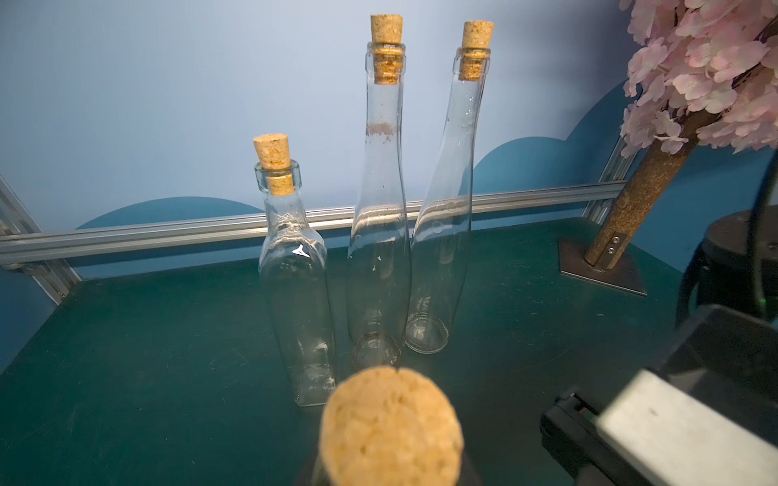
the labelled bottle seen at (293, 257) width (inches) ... 2.0
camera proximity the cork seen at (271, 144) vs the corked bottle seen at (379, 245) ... cork
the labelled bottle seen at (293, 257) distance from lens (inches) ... 8.1
